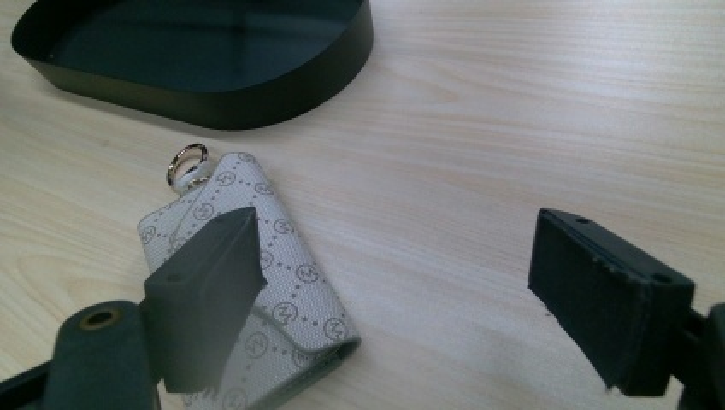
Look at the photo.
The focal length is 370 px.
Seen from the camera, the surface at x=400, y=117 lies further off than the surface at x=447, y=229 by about four centimetres.
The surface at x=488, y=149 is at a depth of eighteen centimetres.
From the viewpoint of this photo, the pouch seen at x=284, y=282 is thirteen centimetres away.
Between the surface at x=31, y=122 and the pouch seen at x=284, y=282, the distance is twenty-six centimetres.
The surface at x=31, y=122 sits twenty-seven centimetres from the camera.
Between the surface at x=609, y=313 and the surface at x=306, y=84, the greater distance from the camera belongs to the surface at x=306, y=84.
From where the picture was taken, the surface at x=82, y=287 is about eighteen centimetres away.
